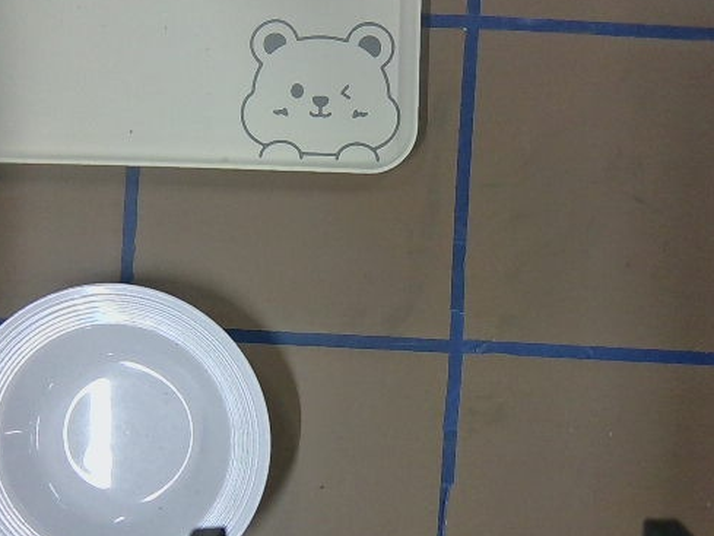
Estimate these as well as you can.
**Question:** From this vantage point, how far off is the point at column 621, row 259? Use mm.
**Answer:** around 496 millimetres

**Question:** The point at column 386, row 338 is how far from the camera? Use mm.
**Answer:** around 501 millimetres

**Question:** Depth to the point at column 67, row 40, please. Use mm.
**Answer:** around 510 millimetres

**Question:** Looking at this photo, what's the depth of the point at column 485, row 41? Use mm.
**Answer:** around 502 millimetres

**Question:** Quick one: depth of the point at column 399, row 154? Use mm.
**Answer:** around 501 millimetres

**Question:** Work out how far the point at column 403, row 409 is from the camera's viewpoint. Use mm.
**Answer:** around 500 millimetres

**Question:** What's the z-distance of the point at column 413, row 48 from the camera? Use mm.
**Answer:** around 502 millimetres

